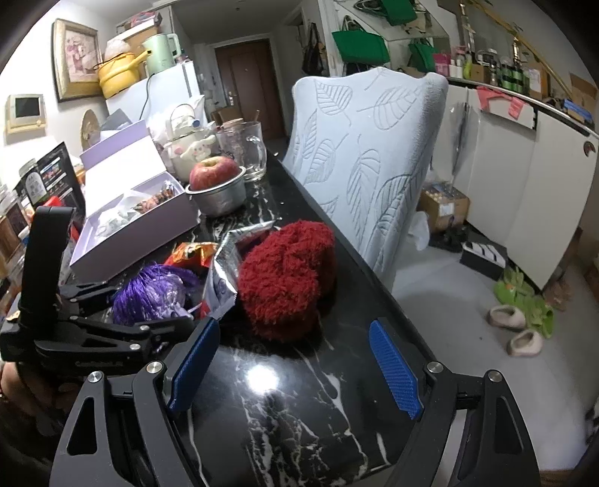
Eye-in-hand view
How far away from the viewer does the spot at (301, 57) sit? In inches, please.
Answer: around 88.4 in
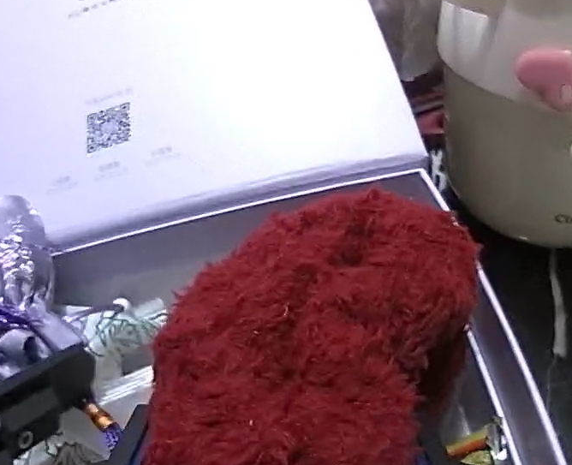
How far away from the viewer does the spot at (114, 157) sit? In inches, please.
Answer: around 7.4 in
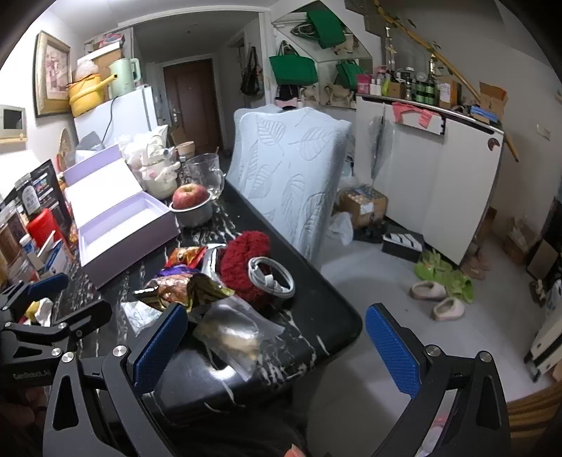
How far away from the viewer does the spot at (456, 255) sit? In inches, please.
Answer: around 43.5 in
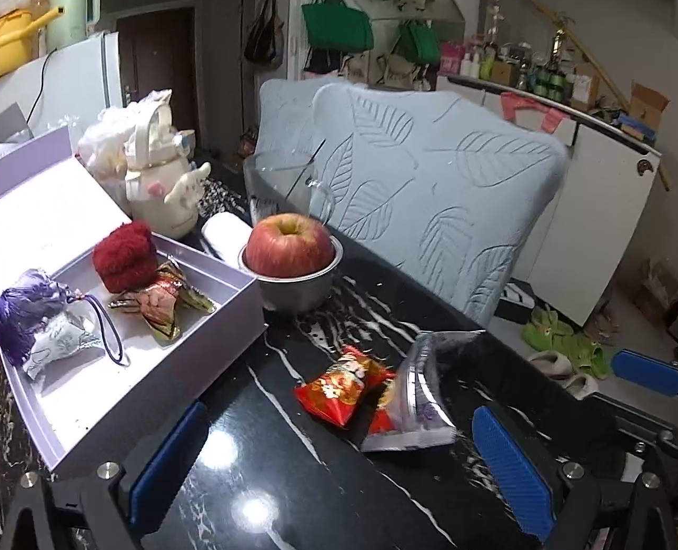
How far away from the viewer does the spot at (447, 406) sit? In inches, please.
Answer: around 9.2 in
